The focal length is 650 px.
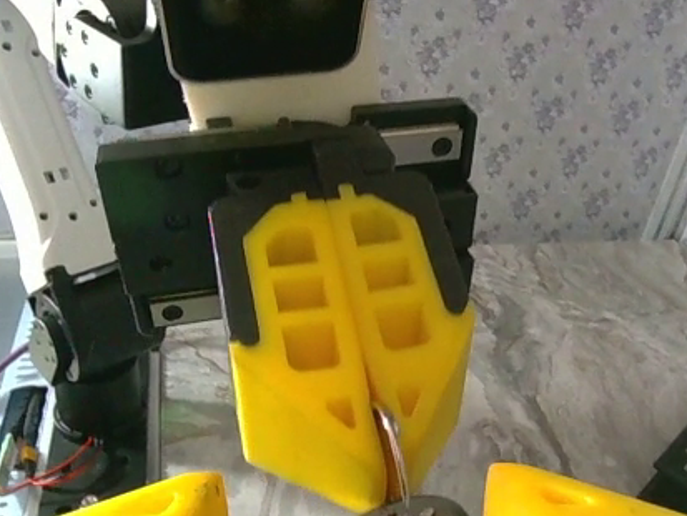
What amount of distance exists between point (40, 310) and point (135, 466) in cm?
13.6

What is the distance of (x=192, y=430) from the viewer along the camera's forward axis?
0.528 metres

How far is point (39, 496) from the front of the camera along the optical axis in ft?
1.501

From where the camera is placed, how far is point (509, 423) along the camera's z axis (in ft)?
1.869

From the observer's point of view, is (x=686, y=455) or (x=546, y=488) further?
(x=686, y=455)

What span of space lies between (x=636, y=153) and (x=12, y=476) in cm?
83.5

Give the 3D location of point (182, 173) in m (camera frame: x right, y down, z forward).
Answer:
(-0.039, -0.020, 0.156)

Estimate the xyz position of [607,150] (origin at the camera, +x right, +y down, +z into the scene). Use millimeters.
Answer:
(364, -148, 886)

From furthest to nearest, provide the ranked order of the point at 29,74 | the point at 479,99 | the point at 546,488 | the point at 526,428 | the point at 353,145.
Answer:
the point at 479,99 > the point at 526,428 > the point at 29,74 > the point at 353,145 > the point at 546,488

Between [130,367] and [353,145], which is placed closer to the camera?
[353,145]

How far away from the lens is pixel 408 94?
774 millimetres

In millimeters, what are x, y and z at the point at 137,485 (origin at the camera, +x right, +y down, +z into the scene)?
(-150, 165, 472)

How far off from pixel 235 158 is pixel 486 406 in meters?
0.482

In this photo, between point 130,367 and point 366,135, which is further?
point 130,367

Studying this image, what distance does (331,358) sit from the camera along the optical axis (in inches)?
5.09

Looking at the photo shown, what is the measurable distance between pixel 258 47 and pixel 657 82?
0.852 metres

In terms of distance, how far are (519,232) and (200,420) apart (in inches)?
22.10

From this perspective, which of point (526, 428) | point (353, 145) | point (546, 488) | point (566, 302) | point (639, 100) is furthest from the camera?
point (639, 100)

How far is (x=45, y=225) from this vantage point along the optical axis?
1.393 feet

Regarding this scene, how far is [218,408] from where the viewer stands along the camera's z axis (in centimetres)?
55.0

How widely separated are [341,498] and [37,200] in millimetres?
371

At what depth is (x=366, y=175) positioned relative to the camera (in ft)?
0.501

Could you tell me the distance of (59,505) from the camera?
0.447m
